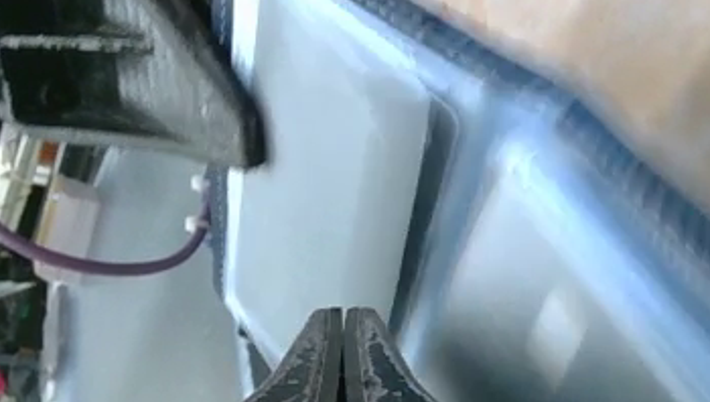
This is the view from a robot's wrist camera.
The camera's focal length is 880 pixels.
By my estimate, point (597, 163) is 11.5 cm from the camera.
In this image, the depth of point (282, 222) is roughly 18.2 cm.
The nearer to the camera, of point (656, 323) and point (556, 68), is point (656, 323).
Comparing point (625, 362) and point (102, 151), the smaller distance from the camera belongs to point (625, 362).
